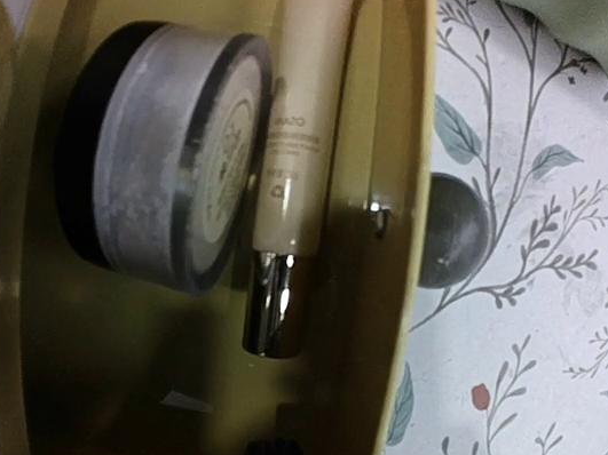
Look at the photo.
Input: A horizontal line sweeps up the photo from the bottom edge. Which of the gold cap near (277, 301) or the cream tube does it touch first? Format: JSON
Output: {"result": "the gold cap"}
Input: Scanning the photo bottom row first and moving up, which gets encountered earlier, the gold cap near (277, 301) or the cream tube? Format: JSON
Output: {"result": "the gold cap"}
